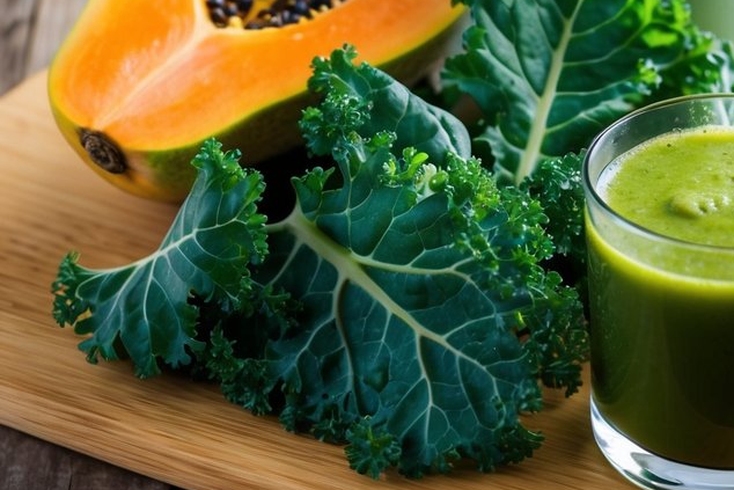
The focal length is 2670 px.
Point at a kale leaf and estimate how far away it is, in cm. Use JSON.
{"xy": [354, 287], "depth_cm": 86.3}
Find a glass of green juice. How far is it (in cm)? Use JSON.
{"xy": [725, 294], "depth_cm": 81.1}
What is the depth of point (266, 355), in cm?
87.0
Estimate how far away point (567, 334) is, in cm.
85.8
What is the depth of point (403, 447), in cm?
84.5
